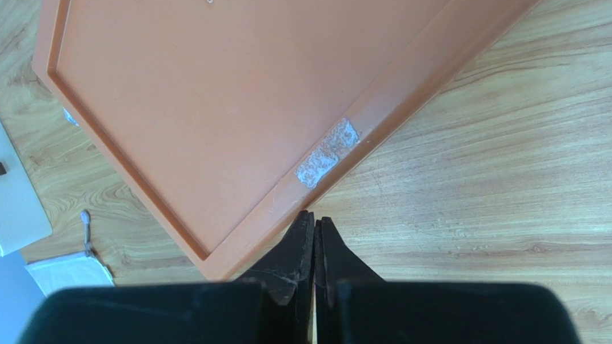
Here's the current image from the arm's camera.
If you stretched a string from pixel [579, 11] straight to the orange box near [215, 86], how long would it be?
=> 0.195 m
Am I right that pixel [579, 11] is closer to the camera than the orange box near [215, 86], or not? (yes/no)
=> no
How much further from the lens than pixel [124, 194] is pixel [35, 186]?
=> 0.140 m
